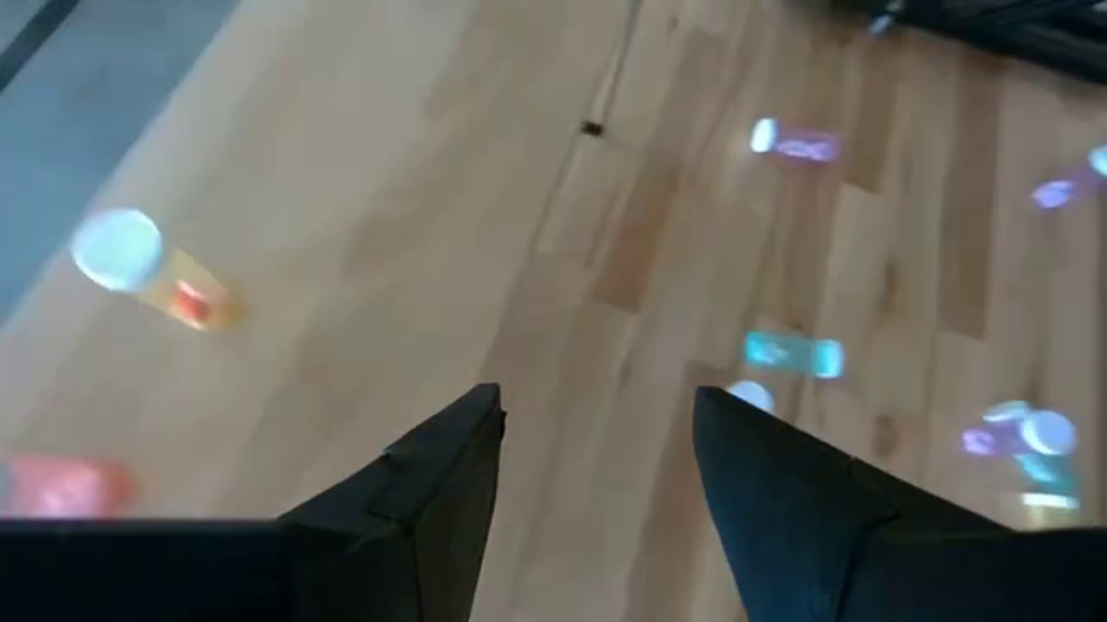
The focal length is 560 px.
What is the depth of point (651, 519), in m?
0.371
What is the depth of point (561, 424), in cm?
38.7
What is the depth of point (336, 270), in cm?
25.3
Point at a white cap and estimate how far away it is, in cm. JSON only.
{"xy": [116, 241], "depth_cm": 18.6}
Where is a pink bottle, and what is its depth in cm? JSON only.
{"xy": [813, 145], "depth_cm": 47.1}
